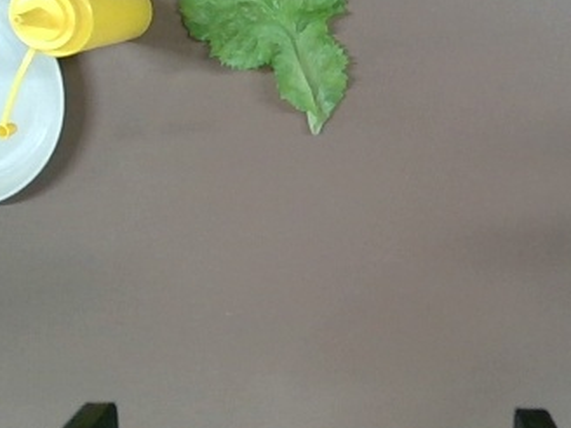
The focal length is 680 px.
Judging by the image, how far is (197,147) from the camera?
569 mm

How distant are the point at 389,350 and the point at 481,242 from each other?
0.131 metres

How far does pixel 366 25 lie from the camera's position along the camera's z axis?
1.714ft

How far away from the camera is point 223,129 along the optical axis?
22.11 inches

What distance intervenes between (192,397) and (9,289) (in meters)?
0.189

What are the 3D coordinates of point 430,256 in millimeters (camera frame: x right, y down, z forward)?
(127, 37, 578)

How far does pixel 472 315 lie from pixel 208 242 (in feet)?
0.793

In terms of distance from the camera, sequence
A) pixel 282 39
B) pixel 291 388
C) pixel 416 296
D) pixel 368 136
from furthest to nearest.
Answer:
1. pixel 291 388
2. pixel 416 296
3. pixel 368 136
4. pixel 282 39

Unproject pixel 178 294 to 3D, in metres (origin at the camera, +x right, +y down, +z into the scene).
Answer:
(-0.092, 0.071, 0.614)

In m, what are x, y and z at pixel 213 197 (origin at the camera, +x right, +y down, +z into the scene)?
(-0.059, -0.015, 0.581)

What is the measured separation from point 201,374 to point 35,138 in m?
0.253

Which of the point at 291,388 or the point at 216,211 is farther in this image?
the point at 291,388

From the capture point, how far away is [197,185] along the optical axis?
57.9 cm

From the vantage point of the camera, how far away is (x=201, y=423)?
655mm

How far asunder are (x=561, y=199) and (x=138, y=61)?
36.8 cm

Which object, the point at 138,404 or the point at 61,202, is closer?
the point at 61,202

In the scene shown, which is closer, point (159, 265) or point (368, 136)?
point (368, 136)

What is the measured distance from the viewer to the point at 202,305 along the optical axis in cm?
61.5

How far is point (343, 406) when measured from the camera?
2.081 ft

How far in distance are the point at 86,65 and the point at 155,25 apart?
6.6 cm

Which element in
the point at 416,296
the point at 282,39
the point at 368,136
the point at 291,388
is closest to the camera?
the point at 282,39

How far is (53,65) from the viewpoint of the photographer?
0.536 meters

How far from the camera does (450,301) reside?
1.935ft
